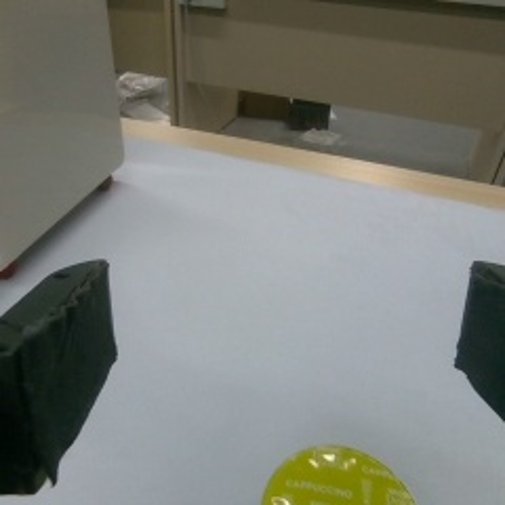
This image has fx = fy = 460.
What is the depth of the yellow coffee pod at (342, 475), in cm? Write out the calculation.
Actual size ≈ 4.4 cm
Opposite edges: (272, 475), (396, 475)
Size in the image = 396 − 272 = 124 px
Distance = focal length × actual size / size in the image = 460 × 4.4 / 124 = 16.3 cm
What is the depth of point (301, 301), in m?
0.284
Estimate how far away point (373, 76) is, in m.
1.535
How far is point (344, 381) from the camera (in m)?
0.236
